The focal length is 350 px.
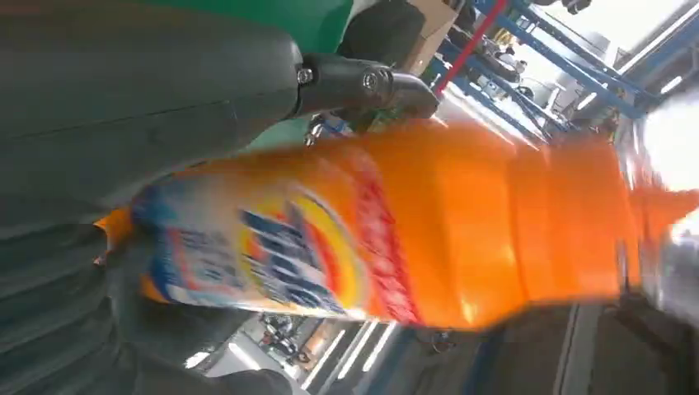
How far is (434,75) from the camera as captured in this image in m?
2.36

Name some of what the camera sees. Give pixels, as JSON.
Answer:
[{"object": "bottle", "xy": [461, 230]}]
